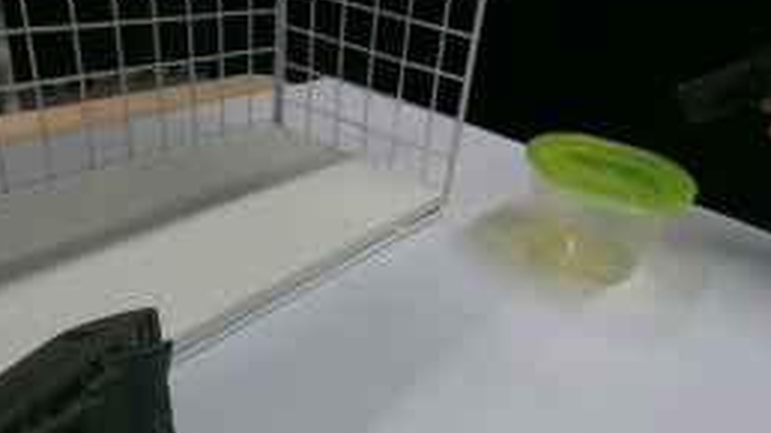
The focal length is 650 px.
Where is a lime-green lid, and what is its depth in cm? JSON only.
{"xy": [602, 168], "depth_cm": 40.6}
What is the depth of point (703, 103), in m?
0.396
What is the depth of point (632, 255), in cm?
38.6
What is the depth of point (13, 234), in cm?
31.1
